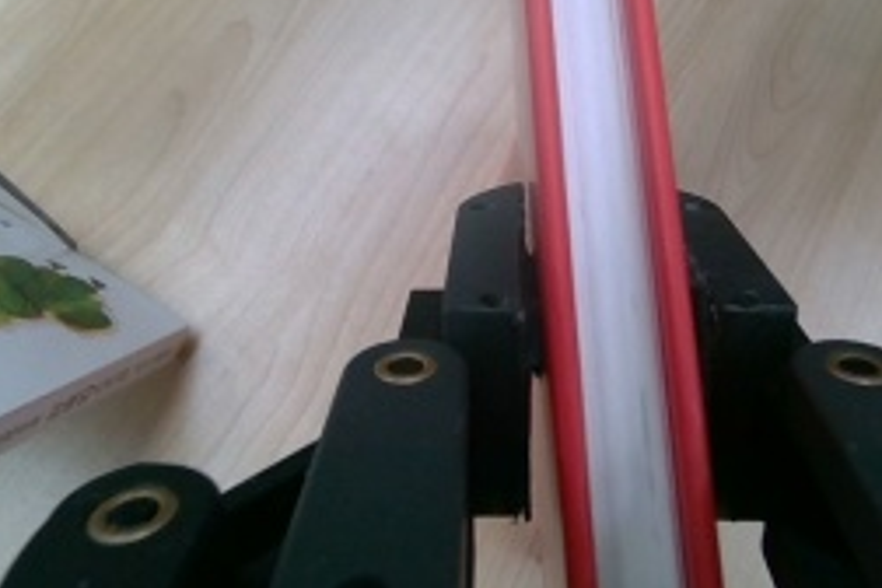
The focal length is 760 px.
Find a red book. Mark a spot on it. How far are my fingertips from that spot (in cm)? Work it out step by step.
Where the fingertips would meet: at (575, 251), depth ≈ 11.2 cm
Red book: at (645, 582), depth ≈ 7.0 cm
Forward = object depth - fingertip depth = 7.0 - 11.2 = -4.2 cm
Right of the fingertips ≈ 0.3 cm
Down from the fingertips ≈ 3.0 cm
Total distance = √(forward² + right² + down²) = √((-4.2)² + 0.3² + 3.0²) = 5.2 cm
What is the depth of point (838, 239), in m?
0.346
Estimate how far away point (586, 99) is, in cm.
8.4
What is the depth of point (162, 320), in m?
0.271
